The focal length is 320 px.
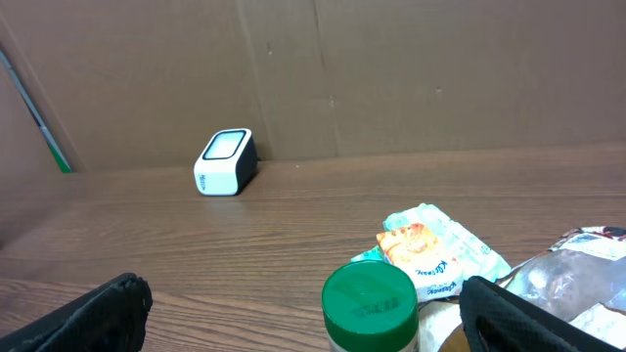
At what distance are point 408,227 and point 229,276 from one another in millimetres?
219

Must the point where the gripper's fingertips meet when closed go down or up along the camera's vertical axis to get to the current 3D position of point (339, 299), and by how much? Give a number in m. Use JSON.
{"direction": "down", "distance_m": 0.051}

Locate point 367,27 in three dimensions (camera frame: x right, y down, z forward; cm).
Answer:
(9.6, -24.7, 53.2)

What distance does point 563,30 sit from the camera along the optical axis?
0.46 m

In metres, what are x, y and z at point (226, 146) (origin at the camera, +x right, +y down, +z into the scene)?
(-0.159, -0.054, 0.602)

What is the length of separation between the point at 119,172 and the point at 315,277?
699mm

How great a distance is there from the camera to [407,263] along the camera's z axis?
0.917ft

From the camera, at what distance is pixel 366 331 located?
191 millimetres

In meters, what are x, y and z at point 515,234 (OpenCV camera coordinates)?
(0.233, 0.068, 0.357)

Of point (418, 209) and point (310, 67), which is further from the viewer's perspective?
point (310, 67)

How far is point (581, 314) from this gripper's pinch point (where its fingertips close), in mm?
218

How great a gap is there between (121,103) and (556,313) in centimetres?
88.9

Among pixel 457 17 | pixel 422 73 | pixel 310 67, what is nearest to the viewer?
pixel 457 17

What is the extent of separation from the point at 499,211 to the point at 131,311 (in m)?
0.42

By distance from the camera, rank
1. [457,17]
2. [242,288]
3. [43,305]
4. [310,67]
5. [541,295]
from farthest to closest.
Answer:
[310,67] → [457,17] → [43,305] → [242,288] → [541,295]

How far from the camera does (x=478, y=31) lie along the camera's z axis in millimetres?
490

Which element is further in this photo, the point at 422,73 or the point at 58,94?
the point at 58,94

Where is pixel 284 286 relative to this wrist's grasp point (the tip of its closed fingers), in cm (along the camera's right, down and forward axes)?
(-2.9, 8.9, 25.7)

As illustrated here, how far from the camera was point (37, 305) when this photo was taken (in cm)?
40.0

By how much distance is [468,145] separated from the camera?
57.5 centimetres

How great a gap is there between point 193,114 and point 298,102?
26.2 centimetres

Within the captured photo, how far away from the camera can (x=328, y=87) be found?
0.60 meters

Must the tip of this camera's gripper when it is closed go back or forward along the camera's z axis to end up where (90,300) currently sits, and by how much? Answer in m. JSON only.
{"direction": "back", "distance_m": 0.022}

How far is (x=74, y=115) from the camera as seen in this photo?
33.51 inches

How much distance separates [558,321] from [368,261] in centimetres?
18.2

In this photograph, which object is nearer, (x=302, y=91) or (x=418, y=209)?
(x=418, y=209)

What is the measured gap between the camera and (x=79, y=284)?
1.391 feet
